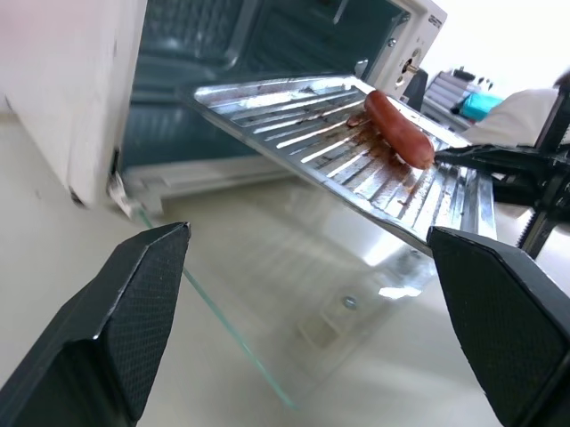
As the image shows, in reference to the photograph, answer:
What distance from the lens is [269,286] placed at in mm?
234

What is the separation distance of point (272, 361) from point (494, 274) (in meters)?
0.145

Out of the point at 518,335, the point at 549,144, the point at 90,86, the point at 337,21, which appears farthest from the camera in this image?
the point at 337,21

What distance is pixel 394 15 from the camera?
35.1cm

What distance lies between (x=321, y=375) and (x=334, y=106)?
0.209m

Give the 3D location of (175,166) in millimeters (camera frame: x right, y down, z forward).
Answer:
(-76, -34, 244)

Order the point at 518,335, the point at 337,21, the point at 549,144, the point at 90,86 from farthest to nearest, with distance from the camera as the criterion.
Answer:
the point at 337,21 → the point at 549,144 → the point at 90,86 → the point at 518,335

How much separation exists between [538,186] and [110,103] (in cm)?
28.7

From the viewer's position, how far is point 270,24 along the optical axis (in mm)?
460

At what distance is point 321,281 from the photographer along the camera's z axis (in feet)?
0.858

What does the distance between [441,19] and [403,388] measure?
357 mm

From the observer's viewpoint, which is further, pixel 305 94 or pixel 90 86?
pixel 305 94

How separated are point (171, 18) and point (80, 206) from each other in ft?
0.970

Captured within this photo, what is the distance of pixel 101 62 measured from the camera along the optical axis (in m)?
0.171

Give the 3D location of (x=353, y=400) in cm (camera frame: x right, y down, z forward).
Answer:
(3.7, 10.2, 19.1)

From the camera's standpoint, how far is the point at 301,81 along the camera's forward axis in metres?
0.305

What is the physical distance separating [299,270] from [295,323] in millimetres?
50

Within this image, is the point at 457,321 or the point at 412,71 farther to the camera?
the point at 412,71

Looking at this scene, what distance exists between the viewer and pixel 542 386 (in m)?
0.060

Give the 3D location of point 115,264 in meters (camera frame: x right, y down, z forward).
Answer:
(-0.034, 0.010, 0.070)

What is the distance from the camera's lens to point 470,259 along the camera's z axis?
0.081 meters

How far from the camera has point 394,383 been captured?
0.691 ft

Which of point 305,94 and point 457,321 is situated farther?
point 305,94
